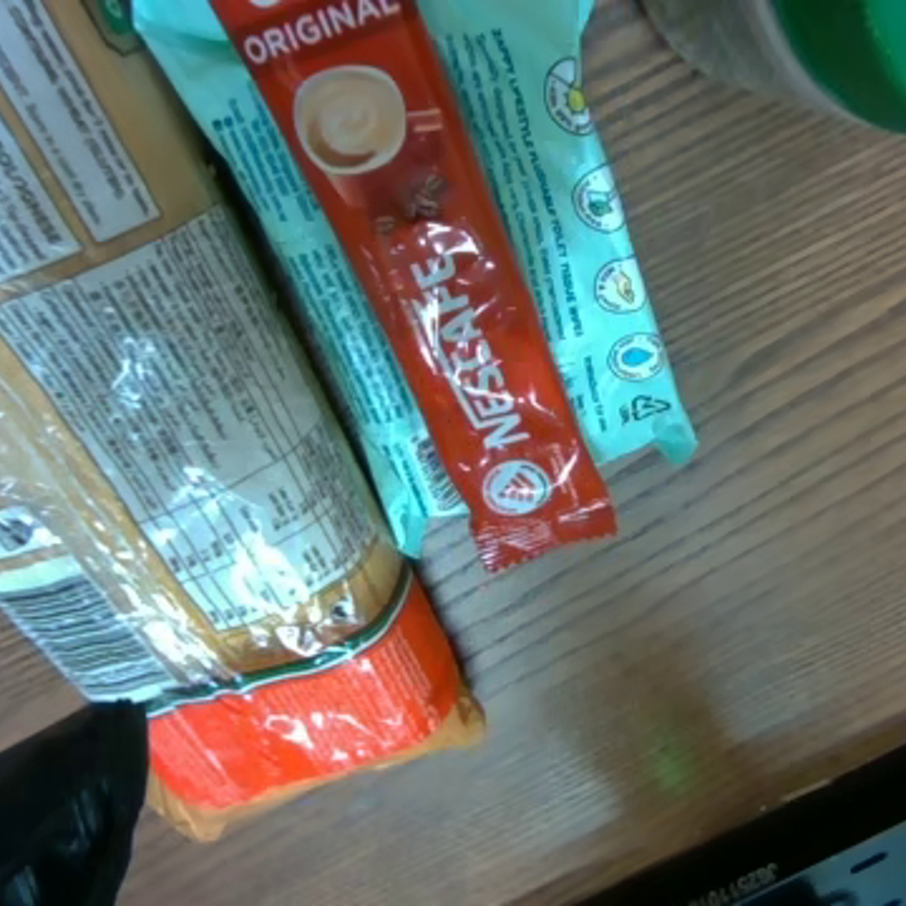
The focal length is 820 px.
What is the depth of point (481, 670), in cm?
24.8
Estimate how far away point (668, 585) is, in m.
0.25
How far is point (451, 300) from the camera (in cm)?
15.0
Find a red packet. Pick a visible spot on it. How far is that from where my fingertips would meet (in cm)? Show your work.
Where the fingertips would meet: pixel (539, 749), depth ≈ 9.5 cm
Red packet: pixel (338, 54), depth ≈ 12.4 cm
Forward = object depth - fingertip depth = 12.4 - 9.5 = 2.9 cm
Right of the fingertips ≈ -3.1 cm
Down from the fingertips ≈ -9.5 cm
Straight-line distance = sqrt(forward^2 + right^2 + down^2) = sqrt(2.9^2 + (-3.1)^2 + (-9.5)^2) = 10.4 cm
